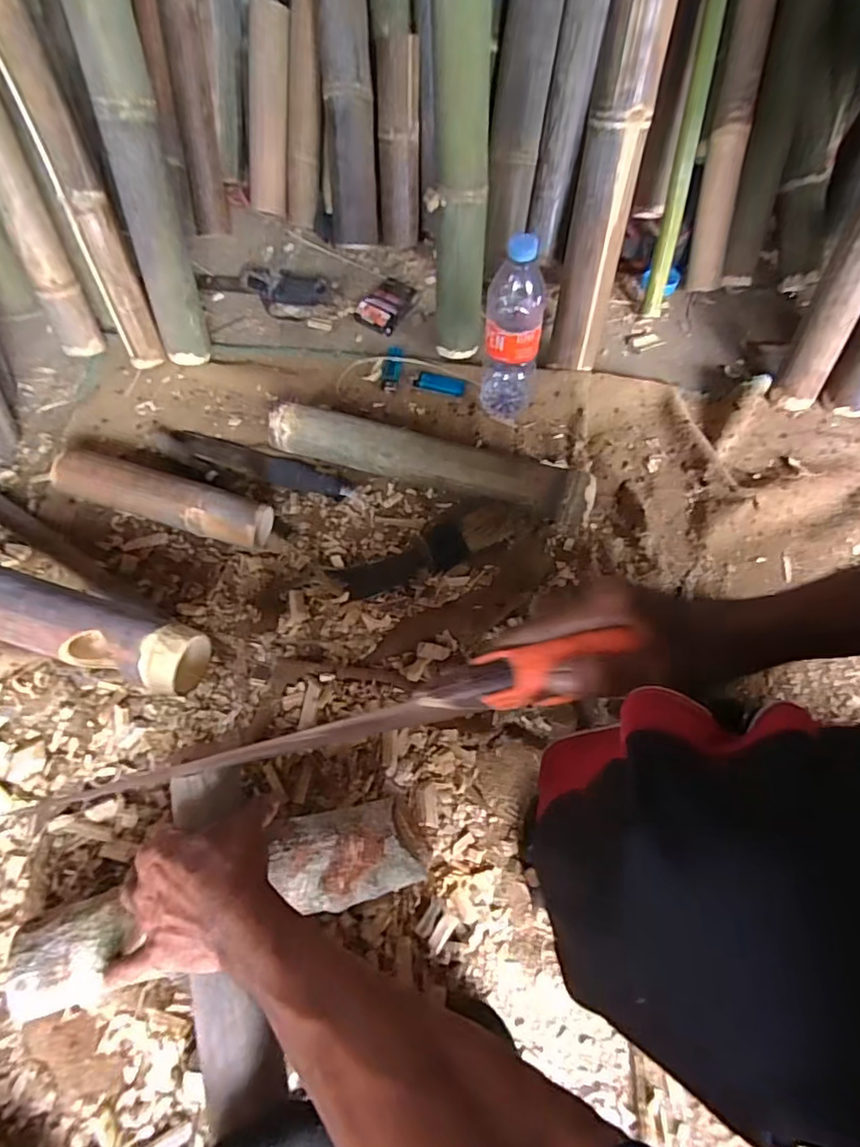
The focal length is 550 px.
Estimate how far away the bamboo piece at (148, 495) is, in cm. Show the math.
Endpoints: (51, 466), (271, 531)
Physical size ≈ 27.8 cm
Size in the image = √((271 − 51)² + (531 − 466)²) = 229 px
Distance = focal length × physical size / size in the image = 550 × 27.8 / 229 = 66.8 cm
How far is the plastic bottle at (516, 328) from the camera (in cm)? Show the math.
Endpoints: (522, 233), (503, 422)
Physical size ≈ 23.9 cm
Size in the image = √((522 − 503)² + (422 − 233)²) = 190 px
Distance = focal length × physical size / size in the image = 550 × 23.9 / 190 = 69.2 cm
